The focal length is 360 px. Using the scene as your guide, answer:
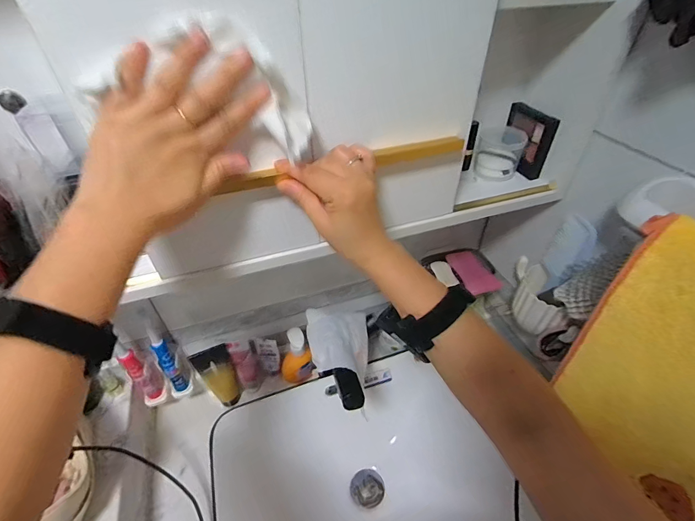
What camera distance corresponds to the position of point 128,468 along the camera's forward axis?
0.514 metres

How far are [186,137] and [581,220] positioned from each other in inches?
17.99

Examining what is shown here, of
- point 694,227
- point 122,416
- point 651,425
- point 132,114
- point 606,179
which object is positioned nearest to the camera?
point 132,114

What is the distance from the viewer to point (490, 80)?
52.4cm

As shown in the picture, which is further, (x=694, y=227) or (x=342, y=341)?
(x=342, y=341)

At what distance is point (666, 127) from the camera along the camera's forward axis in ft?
1.194

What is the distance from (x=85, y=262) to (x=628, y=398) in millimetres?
519

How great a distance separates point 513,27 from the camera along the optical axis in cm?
46.1

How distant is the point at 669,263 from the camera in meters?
0.327

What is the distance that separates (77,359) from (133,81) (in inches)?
7.36

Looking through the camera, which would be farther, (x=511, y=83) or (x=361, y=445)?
(x=361, y=445)

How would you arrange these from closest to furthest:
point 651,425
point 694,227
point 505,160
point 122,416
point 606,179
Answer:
1. point 694,227
2. point 651,425
3. point 606,179
4. point 505,160
5. point 122,416

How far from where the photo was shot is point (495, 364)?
297 mm

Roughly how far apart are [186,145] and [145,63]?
0.189ft

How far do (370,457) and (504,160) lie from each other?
0.526m

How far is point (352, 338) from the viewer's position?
56.5 centimetres

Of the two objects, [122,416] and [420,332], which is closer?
[420,332]

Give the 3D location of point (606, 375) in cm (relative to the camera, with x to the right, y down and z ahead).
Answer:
(29.1, 12.9, 40.5)

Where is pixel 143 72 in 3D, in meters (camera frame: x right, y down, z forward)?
(-0.142, -0.131, 0.249)

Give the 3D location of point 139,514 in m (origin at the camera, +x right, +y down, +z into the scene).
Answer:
(-0.295, 0.359, 0.508)

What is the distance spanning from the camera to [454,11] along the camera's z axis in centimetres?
33.3

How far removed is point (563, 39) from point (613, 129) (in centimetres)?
12.1

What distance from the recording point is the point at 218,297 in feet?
2.260
